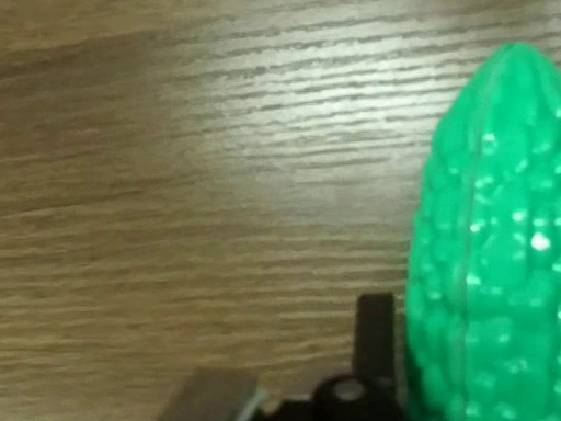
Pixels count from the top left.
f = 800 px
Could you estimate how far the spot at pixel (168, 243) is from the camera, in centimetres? 20.9 cm
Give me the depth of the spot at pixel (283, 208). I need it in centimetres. 19.8 cm
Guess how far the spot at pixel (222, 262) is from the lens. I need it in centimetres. 20.3 cm
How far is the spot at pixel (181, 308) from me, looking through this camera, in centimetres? 20.6 cm
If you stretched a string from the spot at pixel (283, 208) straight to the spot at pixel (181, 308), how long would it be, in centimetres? 3.6 cm
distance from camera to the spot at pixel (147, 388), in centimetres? 20.7 cm
